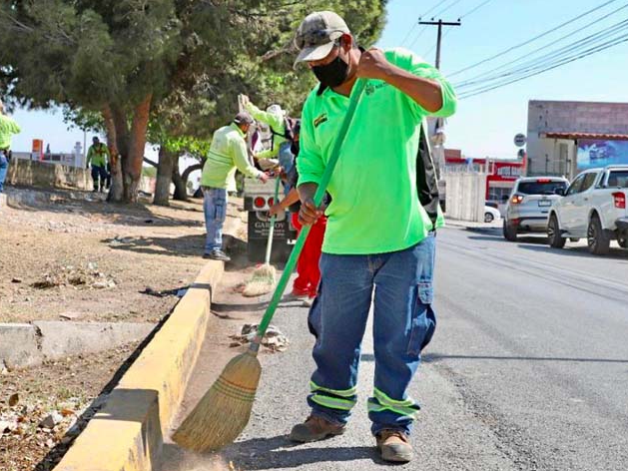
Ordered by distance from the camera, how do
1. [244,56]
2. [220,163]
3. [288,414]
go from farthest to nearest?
[244,56] > [220,163] > [288,414]

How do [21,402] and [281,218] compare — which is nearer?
[21,402]

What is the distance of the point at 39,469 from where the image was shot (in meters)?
3.45

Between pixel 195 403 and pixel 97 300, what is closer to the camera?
pixel 195 403

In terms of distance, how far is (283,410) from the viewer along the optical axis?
4780mm

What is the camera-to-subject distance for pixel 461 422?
458 centimetres

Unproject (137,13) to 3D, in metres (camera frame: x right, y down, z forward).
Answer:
(-3.75, -4.72, 18.32)

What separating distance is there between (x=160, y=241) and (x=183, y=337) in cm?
830

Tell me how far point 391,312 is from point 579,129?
4026cm

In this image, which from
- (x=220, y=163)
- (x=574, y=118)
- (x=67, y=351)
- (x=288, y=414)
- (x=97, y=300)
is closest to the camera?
(x=288, y=414)

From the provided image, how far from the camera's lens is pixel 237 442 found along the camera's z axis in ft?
13.8

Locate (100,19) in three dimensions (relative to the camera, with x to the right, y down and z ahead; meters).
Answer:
(-4.46, -4.52, 18.02)

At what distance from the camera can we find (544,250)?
18765mm

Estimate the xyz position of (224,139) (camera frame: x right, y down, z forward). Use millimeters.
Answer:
(-1134, -1217, 10861)

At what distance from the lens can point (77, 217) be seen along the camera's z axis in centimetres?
1650

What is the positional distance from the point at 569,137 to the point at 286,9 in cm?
2046

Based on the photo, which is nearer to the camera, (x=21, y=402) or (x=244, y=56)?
(x=21, y=402)

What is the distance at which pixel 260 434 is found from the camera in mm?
4337

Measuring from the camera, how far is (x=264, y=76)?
2253 centimetres

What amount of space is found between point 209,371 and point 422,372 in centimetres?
143

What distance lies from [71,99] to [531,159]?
26473 mm

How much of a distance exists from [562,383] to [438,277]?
20.7 feet

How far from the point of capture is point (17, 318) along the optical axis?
576 cm
